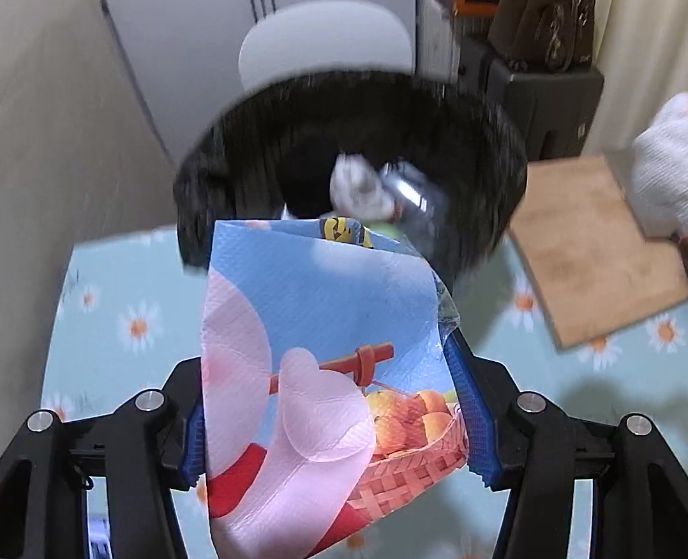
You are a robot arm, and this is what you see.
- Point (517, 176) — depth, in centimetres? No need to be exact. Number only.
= 25
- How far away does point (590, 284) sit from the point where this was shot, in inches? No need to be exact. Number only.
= 15
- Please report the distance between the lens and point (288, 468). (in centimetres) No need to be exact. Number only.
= 9
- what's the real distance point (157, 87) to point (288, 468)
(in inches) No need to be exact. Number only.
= 56
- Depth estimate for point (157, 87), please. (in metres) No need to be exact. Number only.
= 1.14
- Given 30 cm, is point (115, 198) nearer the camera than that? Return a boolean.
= false
